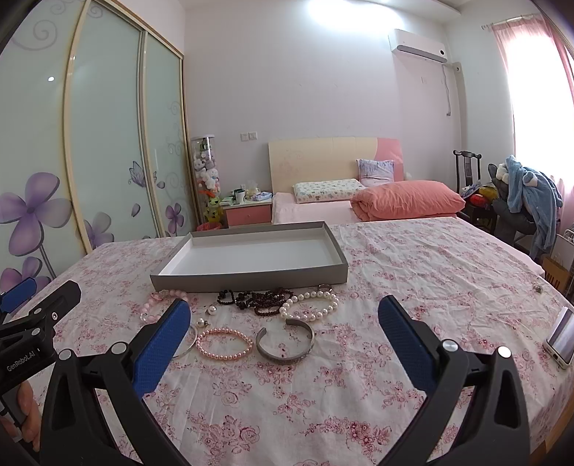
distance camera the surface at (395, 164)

approximately 223.4 cm

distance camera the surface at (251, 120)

approximately 215.5 cm

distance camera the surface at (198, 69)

approximately 189.6 cm

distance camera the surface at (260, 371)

approximately 19.9 cm

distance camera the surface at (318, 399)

approximately 16.3 cm

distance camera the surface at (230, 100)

approximately 206.2 cm

